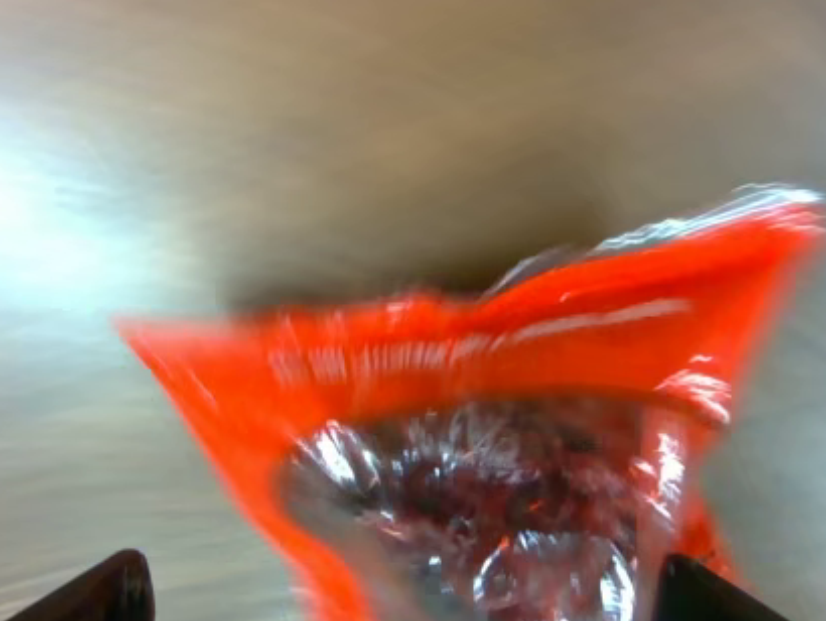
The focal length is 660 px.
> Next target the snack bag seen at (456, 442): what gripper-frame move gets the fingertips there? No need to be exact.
1 cm right, 0 cm up and 4 cm forward in the hand's frame.
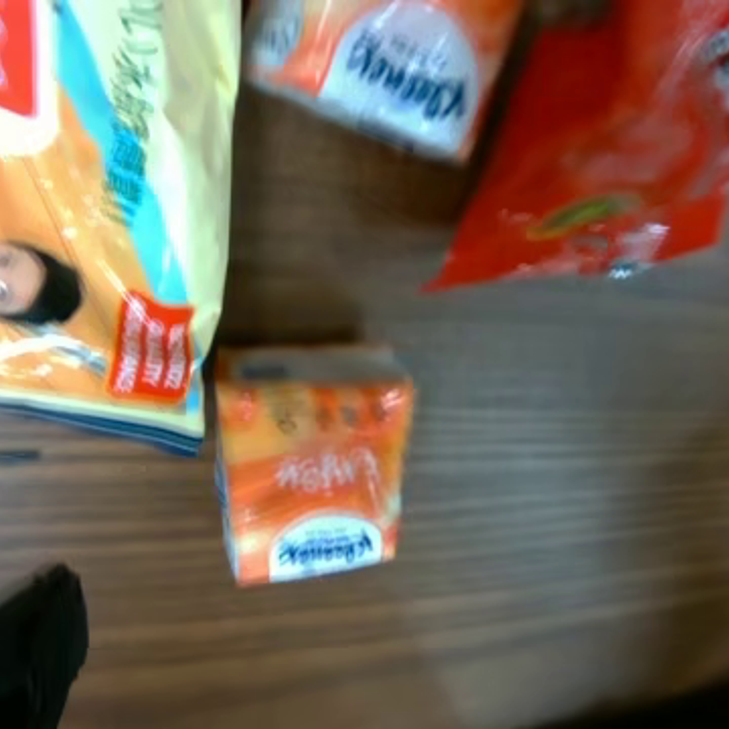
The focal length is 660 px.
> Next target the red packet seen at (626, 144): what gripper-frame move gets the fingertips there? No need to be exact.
5 cm right, 5 cm up and 9 cm forward in the hand's frame.
